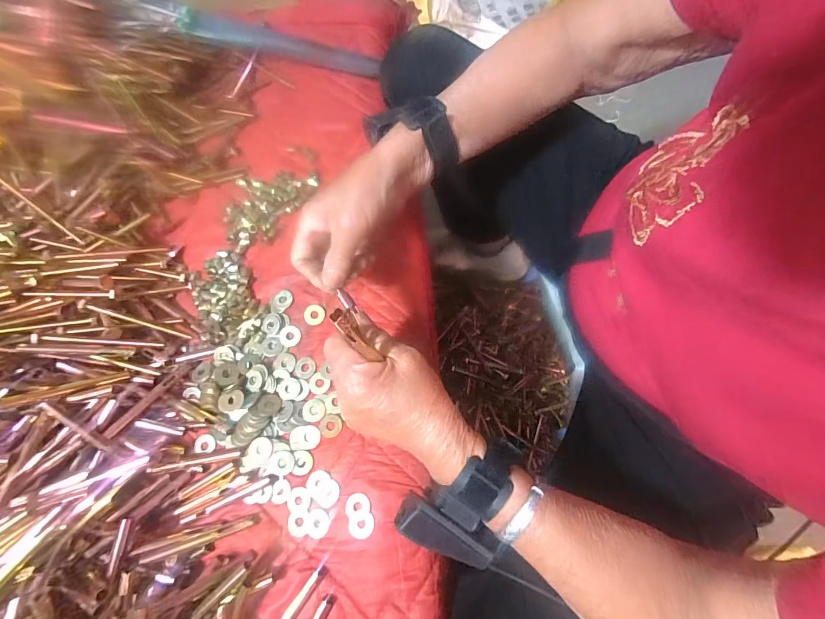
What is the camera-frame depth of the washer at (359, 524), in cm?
33.9
